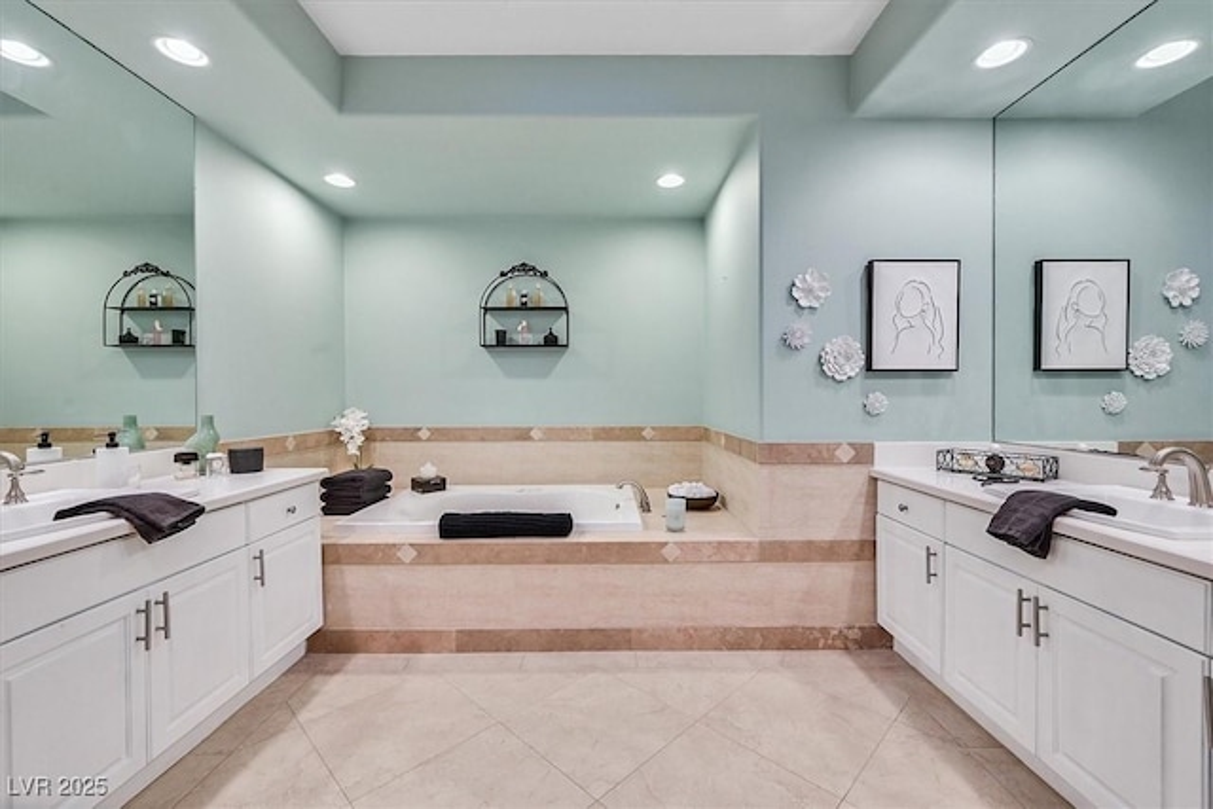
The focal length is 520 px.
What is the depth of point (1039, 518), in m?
1.518
